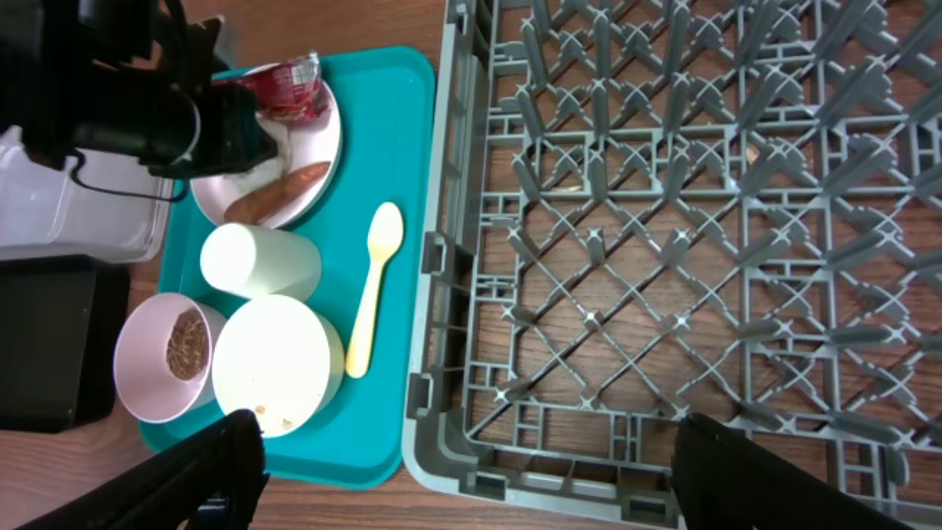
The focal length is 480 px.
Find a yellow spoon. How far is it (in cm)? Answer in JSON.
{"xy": [384, 240], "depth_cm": 43.8}
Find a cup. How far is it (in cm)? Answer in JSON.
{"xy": [259, 262], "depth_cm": 39.0}
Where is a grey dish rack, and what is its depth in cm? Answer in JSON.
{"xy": [733, 149], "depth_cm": 36.7}
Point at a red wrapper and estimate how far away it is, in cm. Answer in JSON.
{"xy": [283, 83], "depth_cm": 47.4}
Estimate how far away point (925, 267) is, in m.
0.308
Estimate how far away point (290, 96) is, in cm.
47.2
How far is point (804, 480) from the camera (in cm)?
6.6
